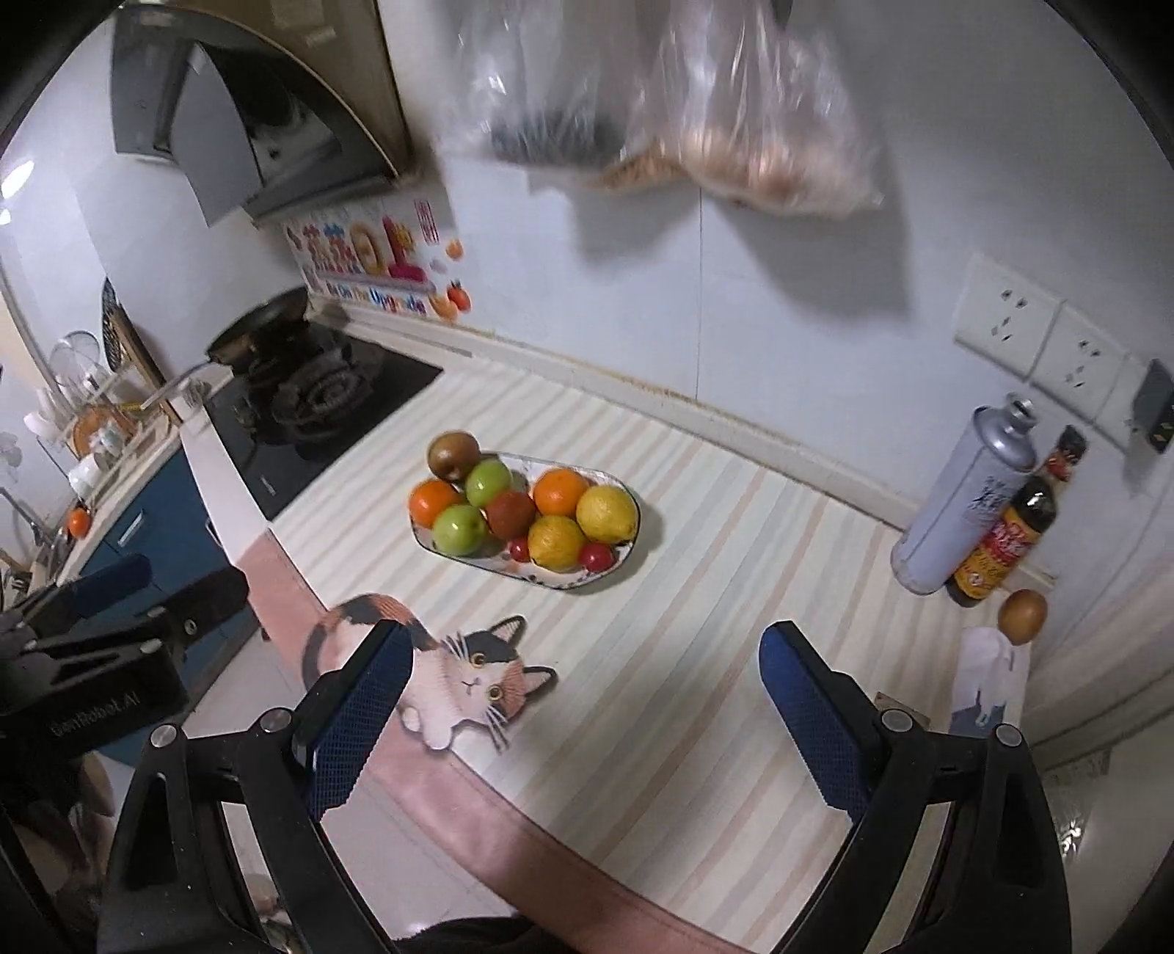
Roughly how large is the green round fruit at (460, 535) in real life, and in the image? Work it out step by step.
True span ≈ 5.4 cm
Opposite edges: (448, 507), (469, 553)
Span in pixels = sqrt((469 - 448)^2 + (553 - 507)^2) = 51 px
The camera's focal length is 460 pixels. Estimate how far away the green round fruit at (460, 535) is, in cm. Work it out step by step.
Distance from the camera = focal length * true span / span in pixels = 460 * 5.4 / 51 = 48.7 cm
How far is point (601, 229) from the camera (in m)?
0.459
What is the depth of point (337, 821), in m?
0.919
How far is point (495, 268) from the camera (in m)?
0.612
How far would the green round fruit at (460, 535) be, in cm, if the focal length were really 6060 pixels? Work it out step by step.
Distance from the camera = focal length * true span / span in pixels = 6060 * 5.4 / 51 = 641.6 cm
